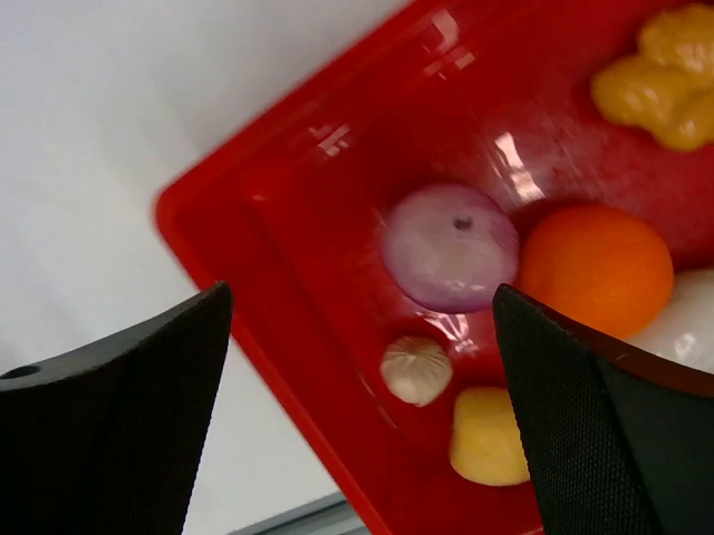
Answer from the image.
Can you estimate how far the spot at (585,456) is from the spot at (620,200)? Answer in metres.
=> about 0.230 metres
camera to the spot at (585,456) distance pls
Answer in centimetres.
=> about 8.7 centimetres
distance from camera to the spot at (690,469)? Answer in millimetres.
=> about 60 millimetres
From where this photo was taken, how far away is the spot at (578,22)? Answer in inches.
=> about 10.2 inches
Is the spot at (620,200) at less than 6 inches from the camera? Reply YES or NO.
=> NO
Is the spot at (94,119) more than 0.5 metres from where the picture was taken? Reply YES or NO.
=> NO
